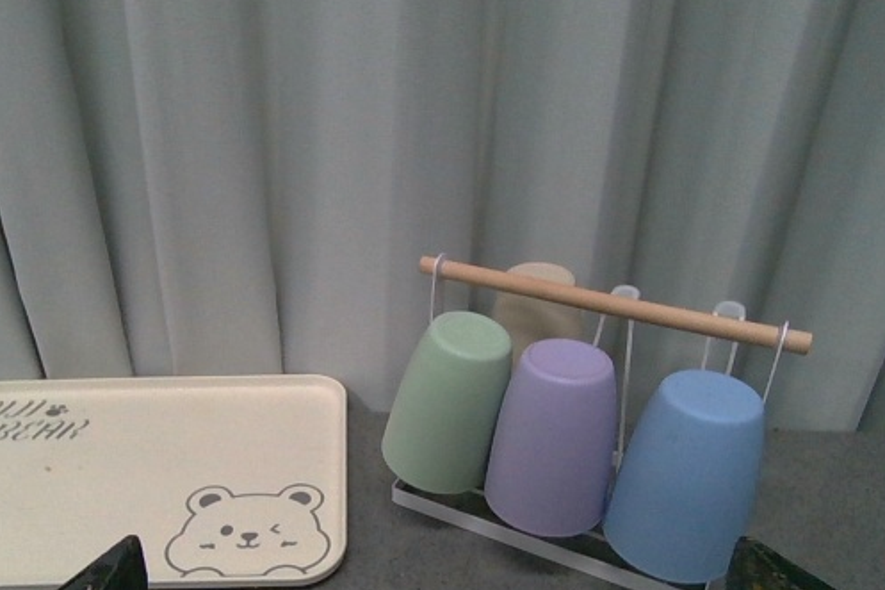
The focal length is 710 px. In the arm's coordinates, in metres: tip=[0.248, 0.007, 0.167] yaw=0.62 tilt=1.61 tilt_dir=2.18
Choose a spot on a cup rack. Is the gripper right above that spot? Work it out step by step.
Cup rack: at (613, 300)
Going straight down, the gripper lands: below the image
Gap right in the image ≈ 0.156 m
Gap up in the image ≈ 0.369 m
Image right, in the arm's axes = (cos(yaw), sin(yaw)) = (cos(0.62), sin(0.62)) = (0.814, 0.581)
Image up, in the arm's axes = (-sin(yaw), cos(yaw)) = (-0.581, 0.814)
Move = gap right × image right + gap up × image up = 0.156 × (0.814, 0.581) + 0.369 × (-0.581, 0.814) = (-0.087, 0.391) m
Goal = tip + move = (0.248, 0.007) + (-0.087, 0.391) = (0.161, 0.398) m
Distance to move = √((-0.087)² + 0.391²) = 0.401 m
Lined up (within 0.02 m)? 0.401 ≥ 0.02, so no
